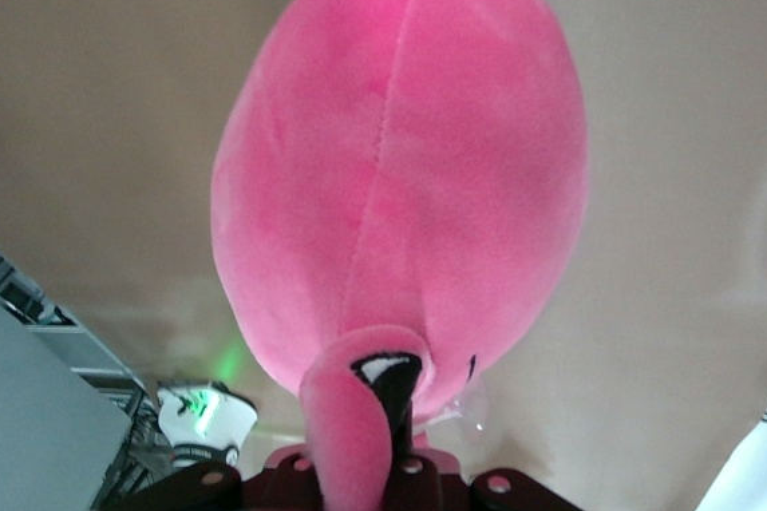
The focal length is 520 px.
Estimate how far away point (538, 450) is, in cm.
107.0
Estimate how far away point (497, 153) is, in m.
0.161
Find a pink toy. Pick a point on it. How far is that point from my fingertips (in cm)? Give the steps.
Where the fingertips would meet: at (371, 449), depth ≈ 16.4 cm
Pink toy: at (402, 190), depth ≈ 15.0 cm
Ahead = object depth - fingertip depth = 15.0 - 16.4 = -1.4 cm
Right of the fingertips ≈ 1.0 cm
Down from the fingertips ≈ -8.0 cm
Straight-line distance = √(ahead² + right² + down²) = √((-1.4)² + 1.0² + (-8.0)²) = 8.2 cm
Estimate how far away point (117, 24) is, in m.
0.498
